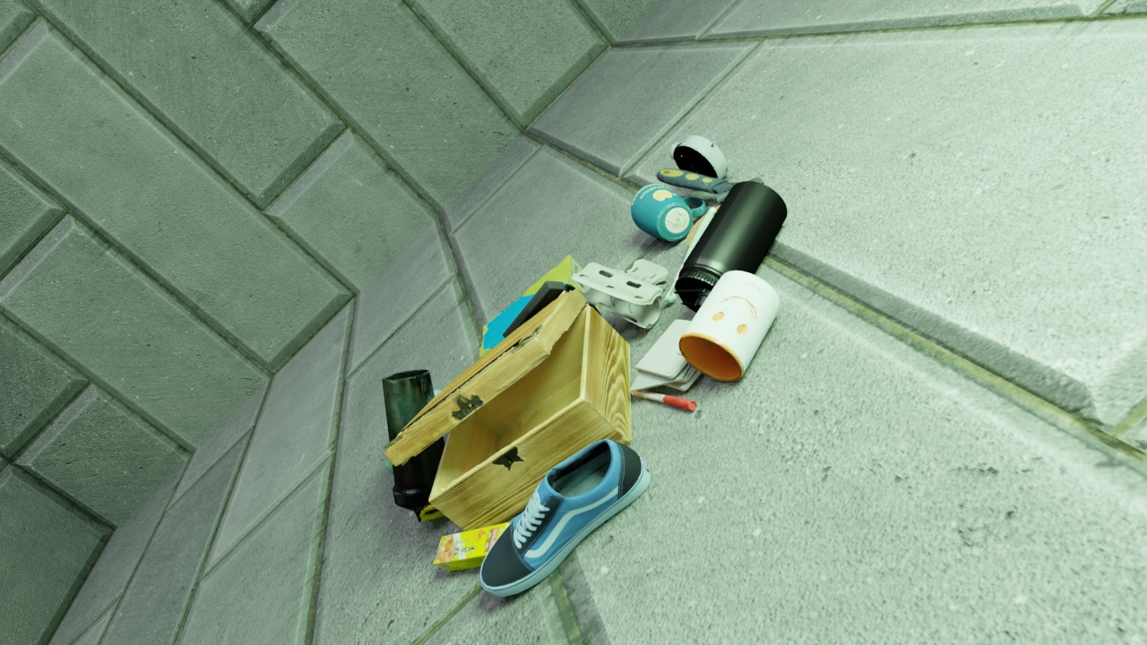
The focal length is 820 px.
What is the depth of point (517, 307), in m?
1.40
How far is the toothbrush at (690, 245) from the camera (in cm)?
116.5
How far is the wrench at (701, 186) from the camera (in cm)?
134.0
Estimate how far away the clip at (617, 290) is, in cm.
121.9
